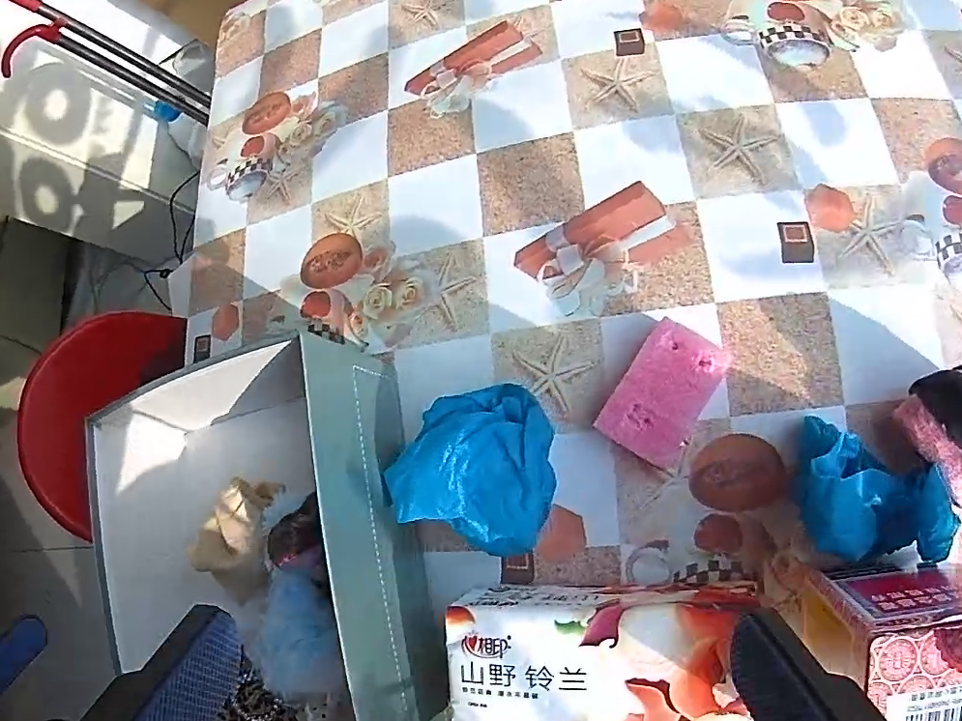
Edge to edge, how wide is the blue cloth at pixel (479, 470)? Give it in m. Best guess: 0.074 m.
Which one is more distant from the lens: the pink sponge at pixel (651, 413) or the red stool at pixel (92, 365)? Farther: the red stool
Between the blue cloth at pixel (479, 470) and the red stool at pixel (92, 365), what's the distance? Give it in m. ~0.598 m
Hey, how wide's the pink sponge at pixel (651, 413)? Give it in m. 0.043 m wide.
